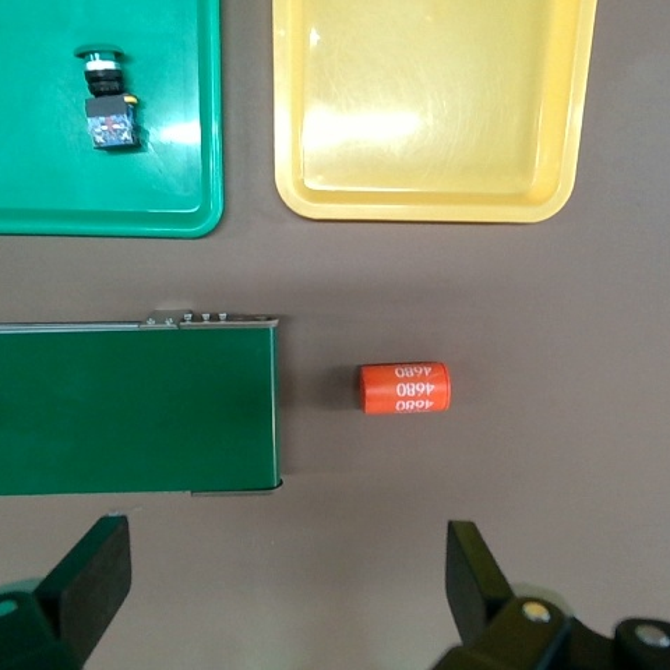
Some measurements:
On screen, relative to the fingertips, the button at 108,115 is higher.
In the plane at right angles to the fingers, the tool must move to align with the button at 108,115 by 0.167 metres to the left and 0.208 metres up.
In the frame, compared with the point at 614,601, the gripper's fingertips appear higher.
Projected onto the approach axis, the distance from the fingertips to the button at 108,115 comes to 0.303 metres.
